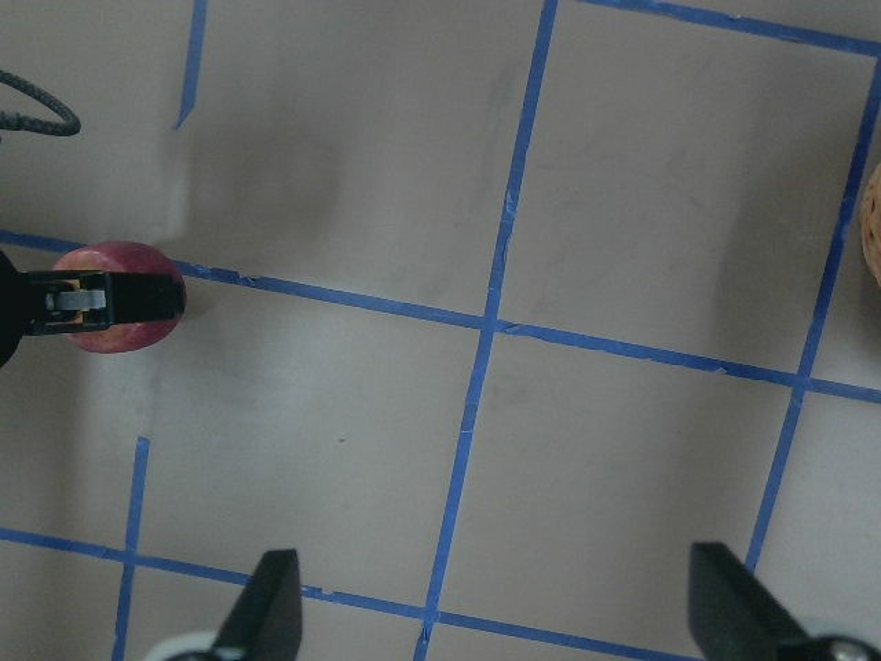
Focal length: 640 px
<question>What's the along-axis gap between the gripper tips and the red apple?
Options: 0.26 metres | 0.12 metres | 0.17 metres | 0.39 metres</question>
<answer>0.26 metres</answer>
<question>Where do I need to move, side to side and up and down, to be pointing at the red apple?
Options: 0.22 metres to the right, 0.08 metres up | 0.22 metres to the right, 0.08 metres down | 0.22 metres to the left, 0.08 metres up | 0.22 metres to the left, 0.08 metres down</question>
<answer>0.22 metres to the left, 0.08 metres up</answer>
